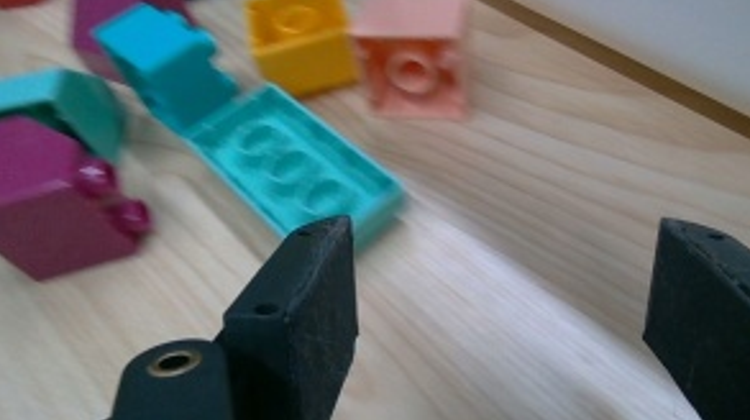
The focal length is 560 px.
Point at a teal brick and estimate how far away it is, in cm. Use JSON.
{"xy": [60, 96], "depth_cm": 15.4}
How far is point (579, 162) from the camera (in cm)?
16.1
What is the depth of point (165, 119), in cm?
17.9
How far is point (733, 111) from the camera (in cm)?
16.8
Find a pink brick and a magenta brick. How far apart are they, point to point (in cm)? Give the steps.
Pink brick: pixel (410, 29), depth ≈ 15.3 cm
Magenta brick: pixel (37, 203), depth ≈ 13.3 cm
Difference across the image ≈ 10.1 cm
Depth difference = 15.3 − 13.3 = 2.0 cm
Distance = √(difference across the image² + depth difference²) = √(10.1² + 2.0²) = 10.3 cm
